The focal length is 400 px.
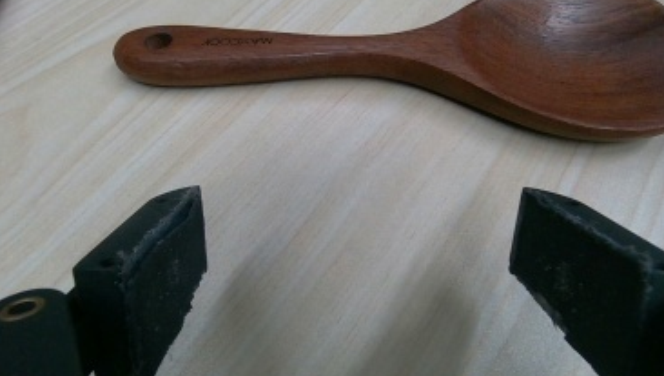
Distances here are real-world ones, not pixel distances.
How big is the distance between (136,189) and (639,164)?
0.566ft

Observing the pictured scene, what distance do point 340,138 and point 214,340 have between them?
2.98 inches

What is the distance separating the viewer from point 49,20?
0.530ft

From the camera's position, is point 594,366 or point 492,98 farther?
point 492,98

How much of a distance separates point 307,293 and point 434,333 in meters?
0.037

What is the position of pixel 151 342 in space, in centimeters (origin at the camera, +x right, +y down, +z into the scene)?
(-3.2, 2.8, 7.0)

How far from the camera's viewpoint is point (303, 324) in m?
0.110

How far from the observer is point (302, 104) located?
14.6 centimetres

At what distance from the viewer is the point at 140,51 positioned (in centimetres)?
13.7

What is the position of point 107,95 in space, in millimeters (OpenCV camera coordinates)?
(-84, -35, 145)

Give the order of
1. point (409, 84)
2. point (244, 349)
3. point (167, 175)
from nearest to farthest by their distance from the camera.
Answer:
point (244, 349) < point (167, 175) < point (409, 84)

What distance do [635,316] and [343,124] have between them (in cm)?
10.0

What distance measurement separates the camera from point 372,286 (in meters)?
0.116

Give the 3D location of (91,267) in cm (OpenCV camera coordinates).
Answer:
(-3.8, 1.3, 6.2)

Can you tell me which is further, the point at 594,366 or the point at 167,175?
the point at 167,175

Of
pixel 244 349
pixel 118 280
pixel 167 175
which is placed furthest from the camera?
pixel 167 175

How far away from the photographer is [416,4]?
0.571 ft

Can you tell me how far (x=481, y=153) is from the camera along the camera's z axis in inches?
5.46

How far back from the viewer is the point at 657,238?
0.414 feet

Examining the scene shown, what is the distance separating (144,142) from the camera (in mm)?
135

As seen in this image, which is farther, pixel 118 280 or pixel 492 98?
pixel 492 98

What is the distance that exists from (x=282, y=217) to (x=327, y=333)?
0.038 m

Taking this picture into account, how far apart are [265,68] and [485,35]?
82 millimetres
